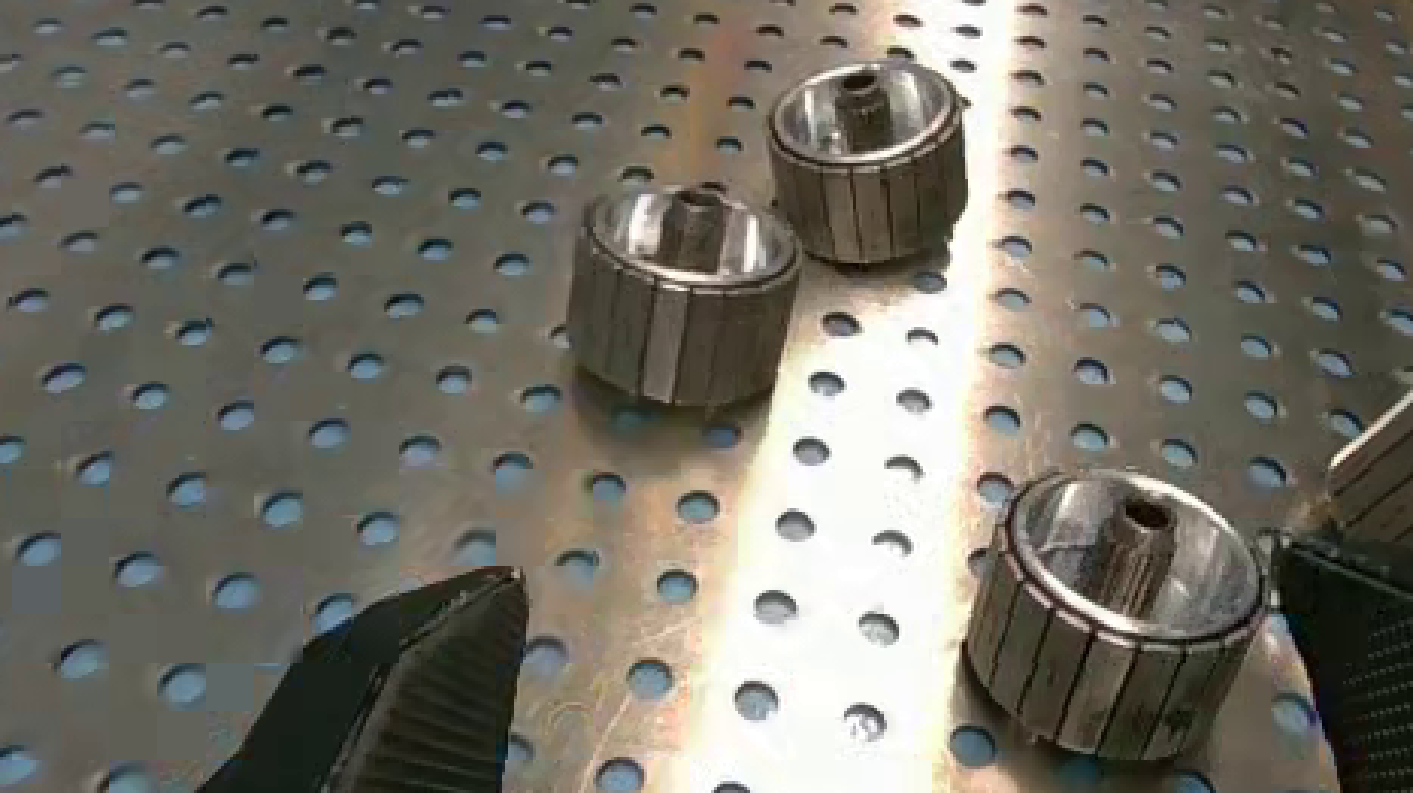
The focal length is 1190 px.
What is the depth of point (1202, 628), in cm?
14.0
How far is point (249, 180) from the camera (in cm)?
22.7
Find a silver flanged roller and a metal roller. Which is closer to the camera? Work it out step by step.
Silver flanged roller: pixel (1121, 603), depth ≈ 14.4 cm
Metal roller: pixel (863, 134), depth ≈ 21.0 cm
Depths: 14.4 < 21.0
Closer to the camera: silver flanged roller
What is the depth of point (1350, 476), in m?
0.180
